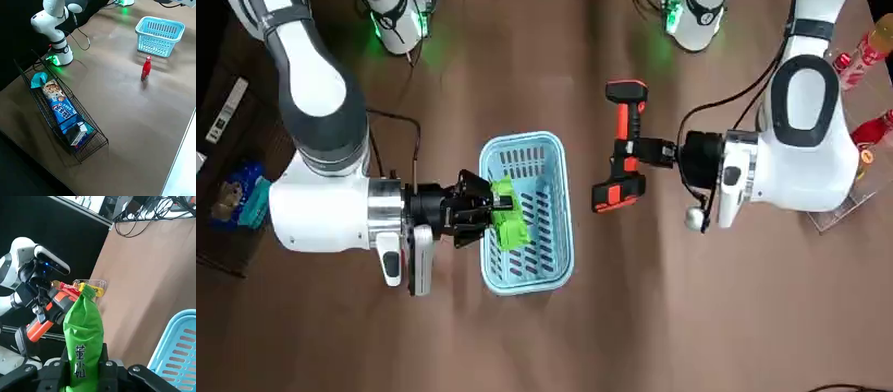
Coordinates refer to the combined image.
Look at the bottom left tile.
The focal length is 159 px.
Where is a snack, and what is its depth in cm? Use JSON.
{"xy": [82, 330], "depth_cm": 11.9}
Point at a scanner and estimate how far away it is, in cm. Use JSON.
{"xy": [48, 314], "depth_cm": 37.5}
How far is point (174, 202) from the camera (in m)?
0.680
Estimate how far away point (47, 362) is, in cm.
11.5
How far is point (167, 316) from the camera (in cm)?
59.4
